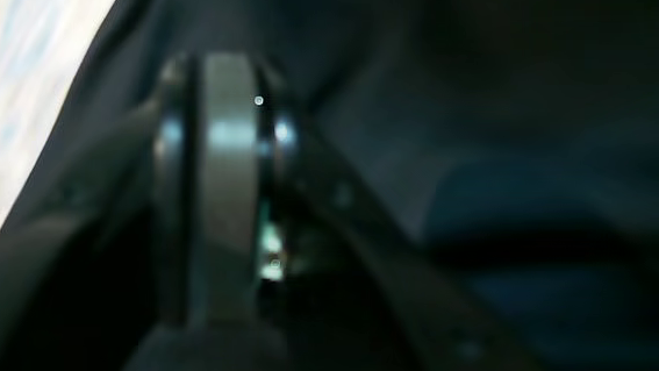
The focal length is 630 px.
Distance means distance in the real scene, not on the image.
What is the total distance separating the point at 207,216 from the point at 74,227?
0.069 ft

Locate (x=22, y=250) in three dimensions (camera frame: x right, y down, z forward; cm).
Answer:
(-3.5, 0.8, 6.9)

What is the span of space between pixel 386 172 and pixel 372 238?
0.341 ft

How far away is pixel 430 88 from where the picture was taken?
0.177 metres

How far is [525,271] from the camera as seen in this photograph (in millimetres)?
152

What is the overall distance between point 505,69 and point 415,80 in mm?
25

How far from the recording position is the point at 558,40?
0.517 feet

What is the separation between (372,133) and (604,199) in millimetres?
64

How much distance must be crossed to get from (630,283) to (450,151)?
5.1 centimetres

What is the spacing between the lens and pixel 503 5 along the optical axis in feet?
0.551

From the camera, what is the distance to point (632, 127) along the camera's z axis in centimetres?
14.4

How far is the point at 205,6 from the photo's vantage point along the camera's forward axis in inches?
9.73

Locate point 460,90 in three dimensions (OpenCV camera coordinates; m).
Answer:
(0.033, -0.025, 0.171)

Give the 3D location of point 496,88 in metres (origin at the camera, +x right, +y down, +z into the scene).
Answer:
(0.041, -0.025, 0.165)

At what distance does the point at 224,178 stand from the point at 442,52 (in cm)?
10.5

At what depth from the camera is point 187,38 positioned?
25.3cm

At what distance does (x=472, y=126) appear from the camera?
167 millimetres

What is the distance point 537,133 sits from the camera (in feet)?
0.512
